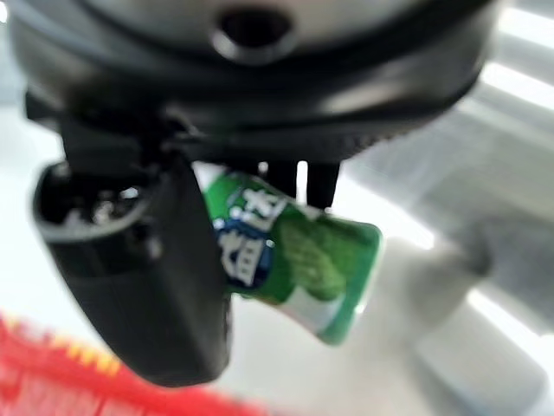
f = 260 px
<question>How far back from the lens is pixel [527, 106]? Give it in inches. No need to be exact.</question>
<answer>Seen from the camera, pixel [527, 106] lies at a depth of 7 inches.</answer>
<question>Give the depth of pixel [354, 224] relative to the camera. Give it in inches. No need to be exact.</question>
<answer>Measured from the camera, pixel [354, 224] is 4 inches away.</answer>
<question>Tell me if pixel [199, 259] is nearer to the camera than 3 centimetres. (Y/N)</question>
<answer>N</answer>
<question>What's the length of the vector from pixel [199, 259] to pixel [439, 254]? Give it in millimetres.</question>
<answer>Going straight from pixel [199, 259] to pixel [439, 254] covers 198 millimetres.</answer>
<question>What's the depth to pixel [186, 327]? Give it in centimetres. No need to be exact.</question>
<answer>Pixel [186, 327] sits 6 centimetres from the camera.</answer>
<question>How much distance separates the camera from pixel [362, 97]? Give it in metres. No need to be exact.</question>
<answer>Pixel [362, 97] appears at a camera distance of 0.04 metres.</answer>
